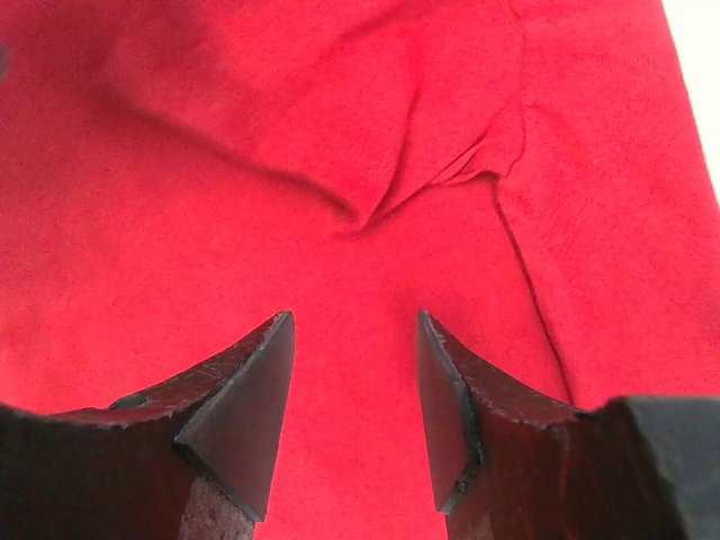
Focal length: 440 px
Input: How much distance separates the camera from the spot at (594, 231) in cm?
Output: About 21.5 centimetres
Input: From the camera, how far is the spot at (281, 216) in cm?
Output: About 21.3 centimetres
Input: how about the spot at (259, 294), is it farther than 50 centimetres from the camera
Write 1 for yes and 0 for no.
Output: 0
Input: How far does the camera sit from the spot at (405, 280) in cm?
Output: About 22.1 centimetres
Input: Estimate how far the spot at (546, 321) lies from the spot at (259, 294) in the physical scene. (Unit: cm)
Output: About 14.5 centimetres
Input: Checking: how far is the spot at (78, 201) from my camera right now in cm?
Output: About 21.3 centimetres
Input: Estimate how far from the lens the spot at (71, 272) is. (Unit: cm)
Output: About 22.1 centimetres
